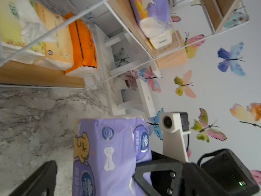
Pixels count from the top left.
If the end effector travels 2.3 inches straight along where it's pointed, does it stop short of the wrapper @ <105, 157>?
no
Estimate how far the wrapper @ <105, 157> sits to the left or right of the gripper tips. Use inches. Number only. Use signs: + is right.
-0.5
